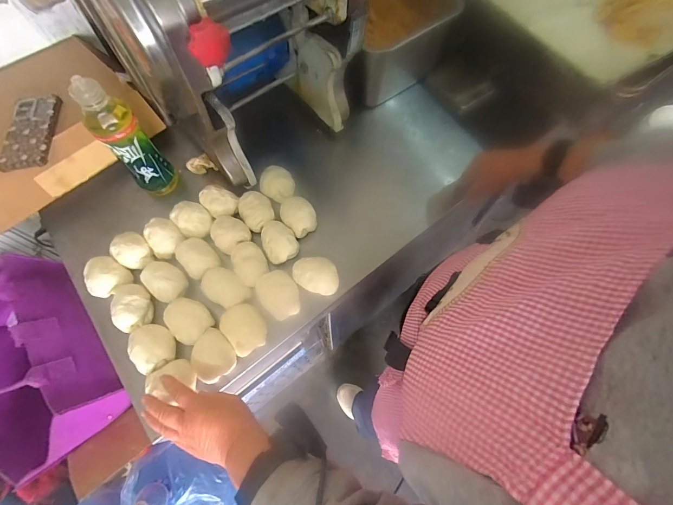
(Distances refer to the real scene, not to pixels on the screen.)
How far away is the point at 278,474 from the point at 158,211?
0.590 m

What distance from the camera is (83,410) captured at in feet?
1.736

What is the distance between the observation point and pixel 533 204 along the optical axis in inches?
19.35

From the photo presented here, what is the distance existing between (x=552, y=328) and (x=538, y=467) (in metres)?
0.076

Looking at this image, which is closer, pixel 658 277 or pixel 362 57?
pixel 658 277

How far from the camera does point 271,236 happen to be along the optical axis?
0.560 meters

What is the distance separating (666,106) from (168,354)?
2109 mm

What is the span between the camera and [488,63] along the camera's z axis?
2.331ft

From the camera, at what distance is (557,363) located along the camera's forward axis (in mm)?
168

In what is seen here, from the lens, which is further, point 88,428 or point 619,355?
point 88,428

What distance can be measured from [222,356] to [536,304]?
1.375 feet

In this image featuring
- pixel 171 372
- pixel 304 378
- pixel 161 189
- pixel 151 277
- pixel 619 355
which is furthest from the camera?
pixel 304 378

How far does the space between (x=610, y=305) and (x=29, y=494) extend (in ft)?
3.430

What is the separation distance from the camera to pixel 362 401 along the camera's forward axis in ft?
3.825

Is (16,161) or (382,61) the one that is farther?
(382,61)

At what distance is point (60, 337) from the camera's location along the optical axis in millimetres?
549

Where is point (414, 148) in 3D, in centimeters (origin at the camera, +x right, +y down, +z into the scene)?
(18.9, -25.3, 77.1)

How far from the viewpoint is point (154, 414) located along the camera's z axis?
1.312 ft

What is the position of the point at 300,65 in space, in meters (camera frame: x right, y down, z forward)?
(-0.070, -0.364, 0.620)

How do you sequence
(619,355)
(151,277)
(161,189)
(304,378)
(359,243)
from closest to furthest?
(619,355) → (151,277) → (161,189) → (359,243) → (304,378)

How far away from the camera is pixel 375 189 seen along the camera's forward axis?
2.471 ft

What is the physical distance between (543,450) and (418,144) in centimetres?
72.5

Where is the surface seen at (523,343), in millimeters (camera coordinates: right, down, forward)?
(112, 55, 191)
